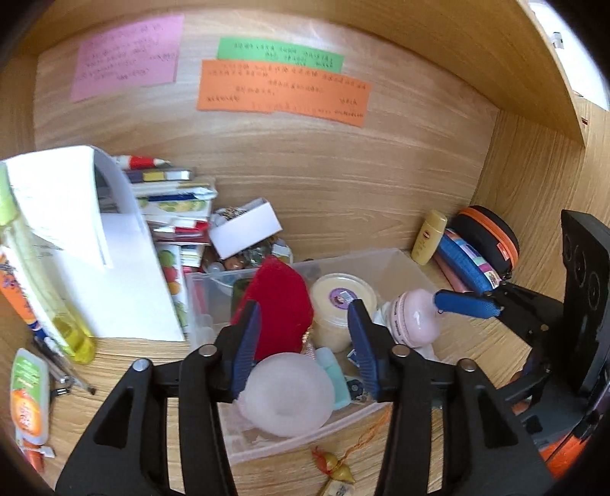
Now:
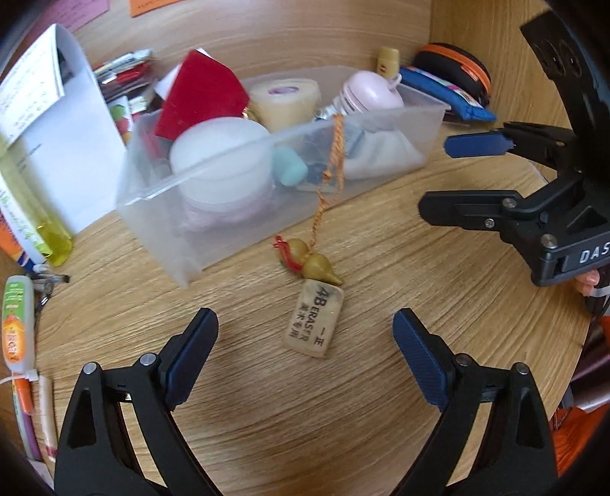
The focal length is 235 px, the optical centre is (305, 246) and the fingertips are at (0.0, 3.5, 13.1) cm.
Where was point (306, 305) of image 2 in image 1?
[330, 494]
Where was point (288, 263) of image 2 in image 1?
[321, 469]
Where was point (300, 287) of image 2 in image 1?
[326, 479]
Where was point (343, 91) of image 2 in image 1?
[395, 306]
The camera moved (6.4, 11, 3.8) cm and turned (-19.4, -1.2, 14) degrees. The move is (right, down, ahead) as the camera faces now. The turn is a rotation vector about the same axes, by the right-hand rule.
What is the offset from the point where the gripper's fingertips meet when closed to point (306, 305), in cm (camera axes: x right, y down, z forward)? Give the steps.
In image 1: (330, 494)
Lens distortion: too large to triangulate
Depth ≈ 12.2 cm
Right of the camera = (x - centre x) · depth / focal length = (306 - 305) · 12.2 / 235 = 0.1 cm
Down from the camera = (y - centre y) · depth / focal length = (305 - 246) · 12.2 / 235 = 3.1 cm
Offset = (right, down, depth) - fingertips = (0.1, 3.1, 12.2) - (0.0, 3.5, 13.1) = (0.1, -0.4, -0.9) cm
Between the fingers? yes
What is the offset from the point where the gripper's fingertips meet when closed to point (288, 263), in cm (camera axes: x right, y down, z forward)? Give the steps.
In image 1: (321, 469)
Lens distortion: too large to triangulate
Depth ≈ 13.4 cm
Right of the camera = (x - centre x) · depth / focal length = (288 - 305) · 13.4 / 235 = -1.0 cm
Down from the camera = (y - centre y) · depth / focal length = (263 - 246) · 13.4 / 235 = 1.0 cm
Offset = (right, down, depth) - fingertips = (-1.0, 1.0, 13.4) - (0.0, 3.5, 13.1) = (-1.0, -2.5, 0.3) cm
Between the fingers? no
